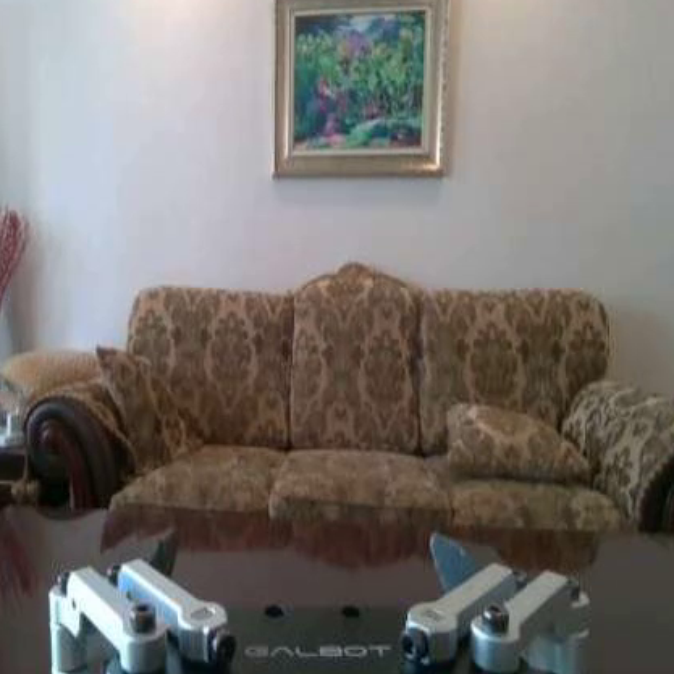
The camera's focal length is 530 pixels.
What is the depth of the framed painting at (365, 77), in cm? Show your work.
Physical span ≈ 81.5 cm
Edges: (275, 77), (448, 77)
Span in the image = 448 - 275 = 173 px
Depth = focal length × physical span / span in the image = 530 × 81.5 / 173 = 249.7 cm
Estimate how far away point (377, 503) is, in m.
1.645
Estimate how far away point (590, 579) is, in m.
1.029
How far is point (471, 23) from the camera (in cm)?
243.4
